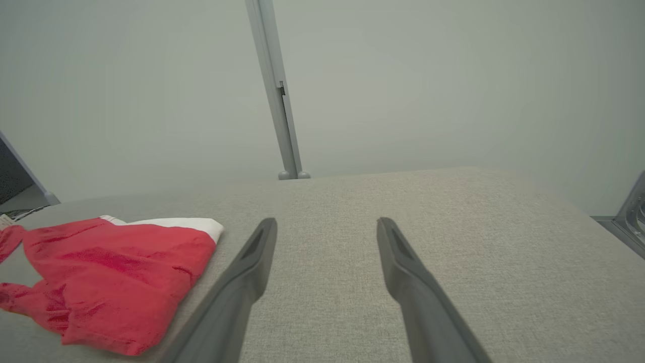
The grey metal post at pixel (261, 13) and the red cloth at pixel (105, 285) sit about 62.7 centimeters from each other.
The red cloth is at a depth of 21.0 centimeters.
